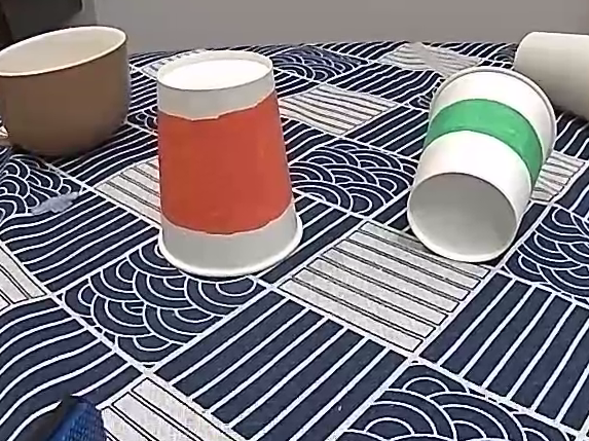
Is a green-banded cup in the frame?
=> Yes
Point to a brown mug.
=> (53, 88)
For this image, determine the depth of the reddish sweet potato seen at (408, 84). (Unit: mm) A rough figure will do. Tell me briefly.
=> I can't answer that: there isn't a reddish sweet potato in the photo.
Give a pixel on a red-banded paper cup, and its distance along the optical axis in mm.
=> (223, 173), 275 millimetres
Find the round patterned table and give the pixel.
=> (359, 378)
